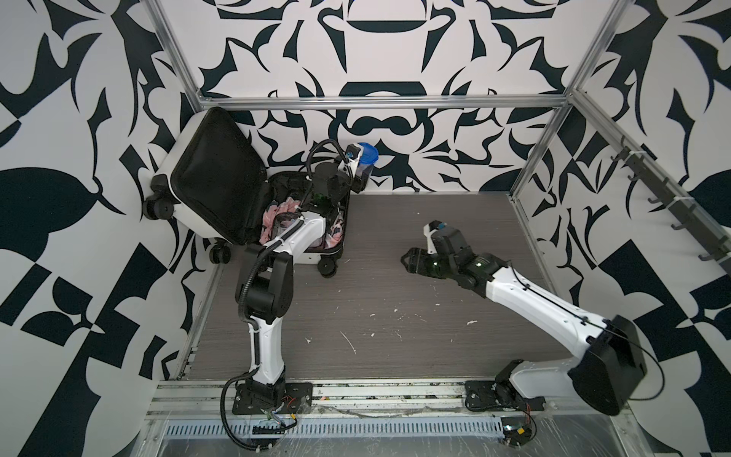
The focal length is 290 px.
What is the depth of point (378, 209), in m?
1.25
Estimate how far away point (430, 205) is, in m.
1.27
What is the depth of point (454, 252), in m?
0.62
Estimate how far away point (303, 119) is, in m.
1.03
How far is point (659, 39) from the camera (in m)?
0.68
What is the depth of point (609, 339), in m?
0.46
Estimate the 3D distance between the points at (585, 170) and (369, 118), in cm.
71.0
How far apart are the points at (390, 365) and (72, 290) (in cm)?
74.2
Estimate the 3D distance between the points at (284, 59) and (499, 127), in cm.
77.2
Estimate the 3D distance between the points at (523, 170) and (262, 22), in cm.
107.1
